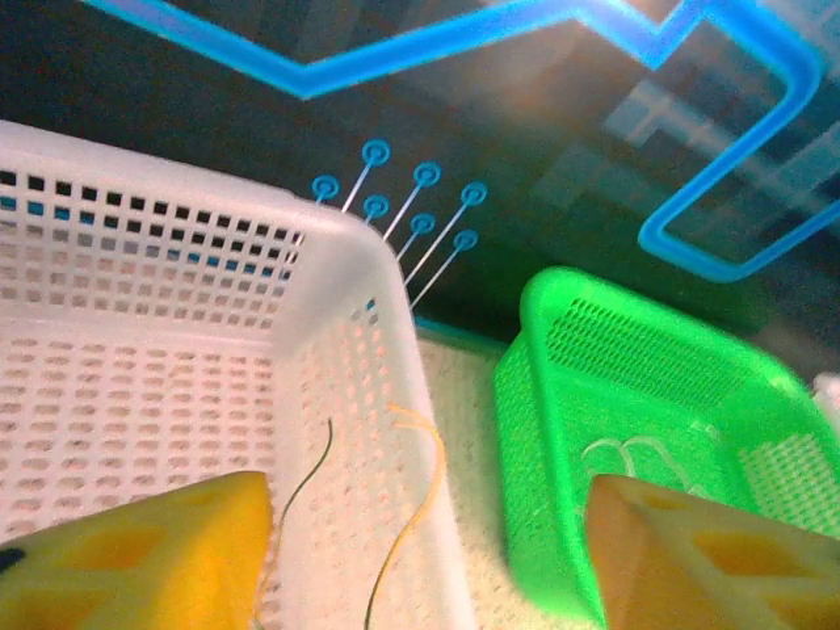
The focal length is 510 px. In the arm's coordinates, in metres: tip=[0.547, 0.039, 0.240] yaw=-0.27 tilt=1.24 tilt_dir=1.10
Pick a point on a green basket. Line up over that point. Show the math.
Green basket: pixel (613, 383)
Going straight down, the gripper lands: below the picture
Offset right in the picture ~ 0.319 m
Offset up in the picture ~ 0.240 m
Picture right, in the arm's axes = (cos(yaw), sin(yaw)) = (cos(-0.27), sin(-0.27)) = (0.964, -0.267)
Picture up, in the arm's axes = (-sin(yaw), cos(yaw)) = (0.267, 0.964)
Move = offset right * picture right + offset up * picture up = 0.319 * (0.964, -0.267) + 0.240 * (0.267, 0.964) = (0.372, 0.146) m
Goal = tip + move = (0.547, 0.039) + (0.372, 0.146) = (0.919, 0.185) m
Distance to move = sqrt(0.372**2 + 0.146**2) = 0.400 m
Lined up to begin with (within 0.02 m)? 0.400 >= 0.02, so no
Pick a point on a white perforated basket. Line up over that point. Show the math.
White perforated basket: pixel (193, 314)
Going straight down, the gripper lands: below the picture
Offset right in the picture ~ -0.055 m
Offset up in the picture ~ 0.167 m
Picture right, in the arm's axes = (cos(yaw), sin(yaw)) = (cos(-0.27), sin(-0.27)) = (0.964, -0.267)
Picture up, in the arm's axes = (-sin(yaw), cos(yaw)) = (0.267, 0.964)
Move = offset right * picture right + offset up * picture up = -0.055 * (0.964, -0.267) + 0.167 * (0.267, 0.964) = (-0.008, 0.176) m
Goal = tip + move = (0.547, 0.039) + (-0.008, 0.176) = (0.539, 0.215) m
Distance to move = sqrt((-0.008)**2 + 0.176**2) = 0.176 m
Lined up to begin with (within 0.02 m)? 0.176 >= 0.02, so no
